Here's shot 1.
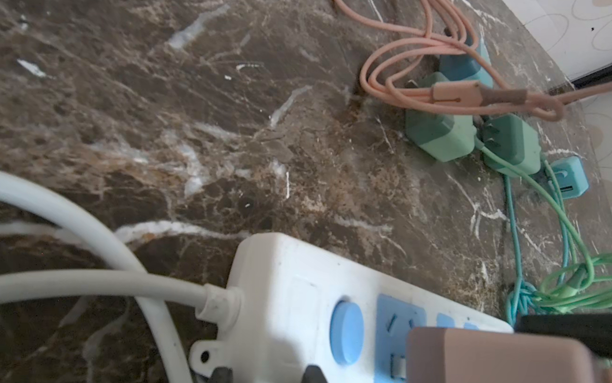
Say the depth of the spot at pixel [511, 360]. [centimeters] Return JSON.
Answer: {"result_cm": 9.1}
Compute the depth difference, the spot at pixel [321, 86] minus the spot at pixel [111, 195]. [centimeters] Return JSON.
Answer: {"result_cm": 8.7}
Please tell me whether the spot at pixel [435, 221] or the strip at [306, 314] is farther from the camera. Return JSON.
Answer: {"result": "spot at pixel [435, 221]"}
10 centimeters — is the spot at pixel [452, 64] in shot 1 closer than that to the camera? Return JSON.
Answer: {"result": false}
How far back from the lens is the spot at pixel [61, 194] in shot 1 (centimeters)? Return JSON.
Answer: {"result_cm": 8.9}
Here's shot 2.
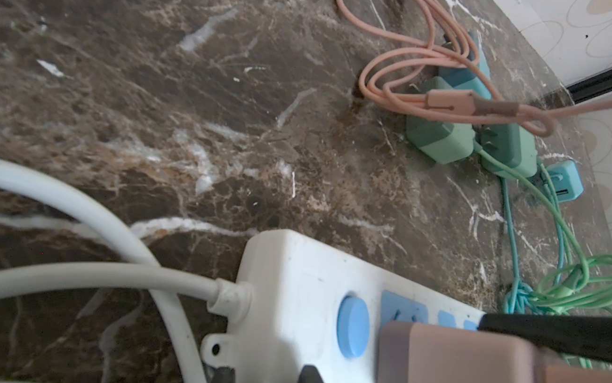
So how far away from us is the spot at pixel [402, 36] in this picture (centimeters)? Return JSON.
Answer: {"result_cm": 26.8}
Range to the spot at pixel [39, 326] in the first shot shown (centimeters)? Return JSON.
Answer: {"result_cm": 7.8}
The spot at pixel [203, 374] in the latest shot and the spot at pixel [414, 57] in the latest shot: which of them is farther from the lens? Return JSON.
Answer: {"result": "spot at pixel [414, 57] in the latest shot"}
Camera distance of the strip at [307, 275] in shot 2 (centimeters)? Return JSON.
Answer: {"result_cm": 10.8}
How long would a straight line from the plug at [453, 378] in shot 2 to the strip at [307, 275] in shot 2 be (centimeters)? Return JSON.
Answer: {"result_cm": 5.1}
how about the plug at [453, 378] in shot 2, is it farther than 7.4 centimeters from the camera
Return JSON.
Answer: {"result": true}
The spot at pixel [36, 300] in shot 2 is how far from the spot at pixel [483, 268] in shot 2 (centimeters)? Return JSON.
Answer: {"result_cm": 28.7}
